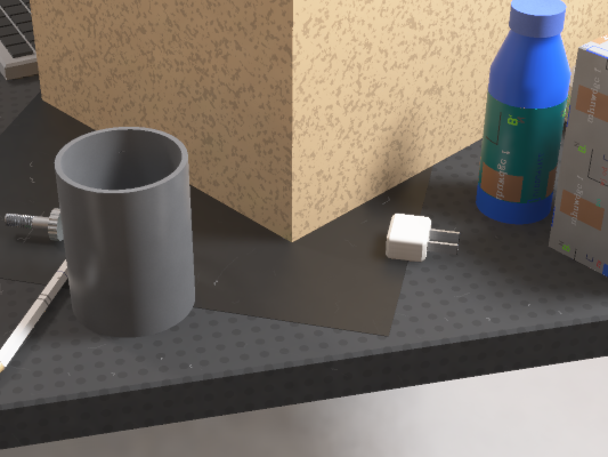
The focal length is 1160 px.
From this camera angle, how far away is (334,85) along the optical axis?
0.656 meters

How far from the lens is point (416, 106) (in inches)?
28.47

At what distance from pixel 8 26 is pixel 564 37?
425 mm

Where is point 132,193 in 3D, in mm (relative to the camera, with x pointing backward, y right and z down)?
(-562, -83, -17)

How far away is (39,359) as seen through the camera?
594 millimetres

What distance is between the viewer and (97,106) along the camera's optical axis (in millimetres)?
786

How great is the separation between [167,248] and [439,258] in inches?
6.72

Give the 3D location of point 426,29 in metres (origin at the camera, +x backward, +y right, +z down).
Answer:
(-0.697, 0.073, -0.119)

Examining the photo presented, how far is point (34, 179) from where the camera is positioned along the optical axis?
0.743 m

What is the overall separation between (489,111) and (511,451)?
3.854 feet

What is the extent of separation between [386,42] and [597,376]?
1.356m

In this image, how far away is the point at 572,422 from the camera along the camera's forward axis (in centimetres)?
182.2

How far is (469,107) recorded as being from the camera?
76.7cm

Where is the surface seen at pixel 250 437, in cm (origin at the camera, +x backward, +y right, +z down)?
(-178.2, -8.2, 32.0)

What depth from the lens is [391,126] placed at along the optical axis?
71.2 cm

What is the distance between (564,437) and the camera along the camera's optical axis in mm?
1794
